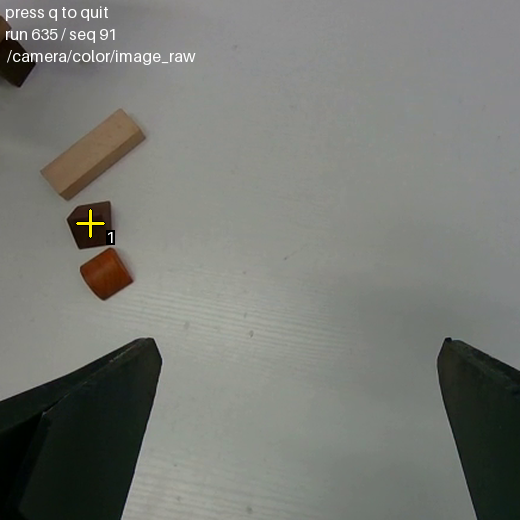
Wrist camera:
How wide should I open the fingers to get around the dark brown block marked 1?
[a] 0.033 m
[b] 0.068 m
[a] 0.033 m
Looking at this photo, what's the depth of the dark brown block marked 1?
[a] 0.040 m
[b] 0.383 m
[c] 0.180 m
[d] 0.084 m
[b] 0.383 m
